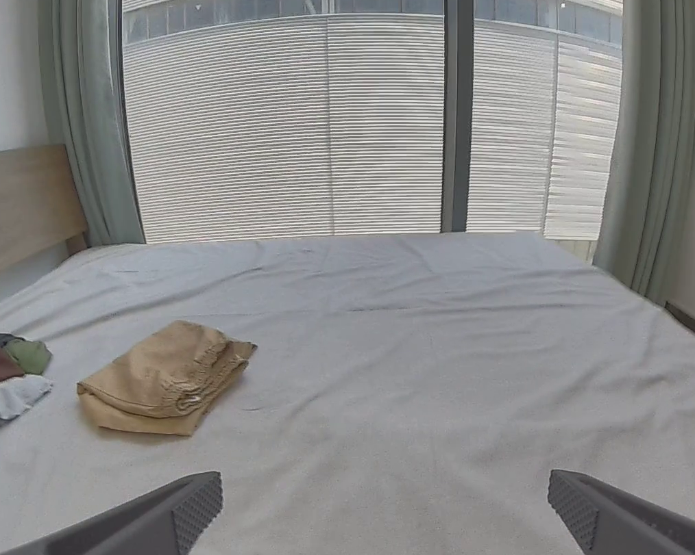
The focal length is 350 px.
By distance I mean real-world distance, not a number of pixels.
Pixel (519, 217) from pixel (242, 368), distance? approx. 1.310 m
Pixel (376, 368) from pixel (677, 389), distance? approx. 0.515 m
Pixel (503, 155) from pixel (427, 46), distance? approx. 0.543 m
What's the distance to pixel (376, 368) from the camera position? approx. 0.567 m
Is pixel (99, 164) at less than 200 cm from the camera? yes
